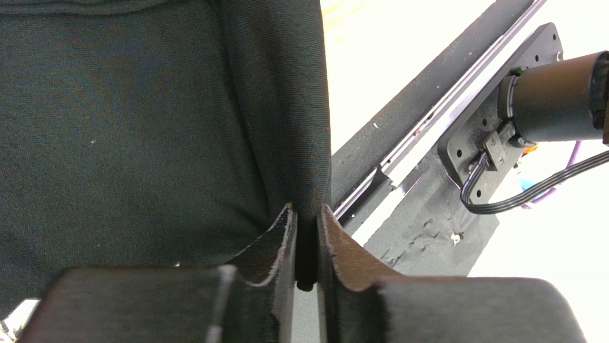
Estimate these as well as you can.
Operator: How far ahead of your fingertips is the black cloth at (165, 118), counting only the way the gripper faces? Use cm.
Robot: 2.9 centimetres
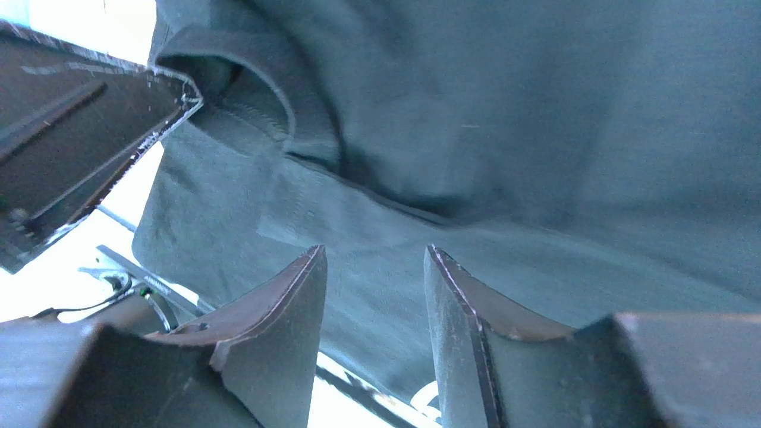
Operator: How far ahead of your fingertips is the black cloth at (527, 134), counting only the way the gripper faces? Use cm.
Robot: 2.4 centimetres
